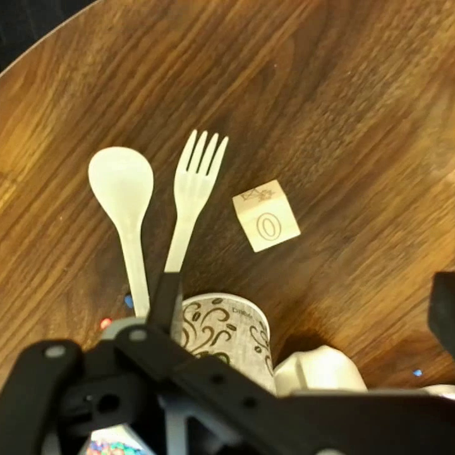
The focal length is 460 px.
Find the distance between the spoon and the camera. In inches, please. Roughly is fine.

11

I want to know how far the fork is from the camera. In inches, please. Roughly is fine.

11

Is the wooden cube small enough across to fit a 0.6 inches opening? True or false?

false

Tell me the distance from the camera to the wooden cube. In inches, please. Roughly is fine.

11

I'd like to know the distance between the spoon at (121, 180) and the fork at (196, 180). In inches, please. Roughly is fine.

2

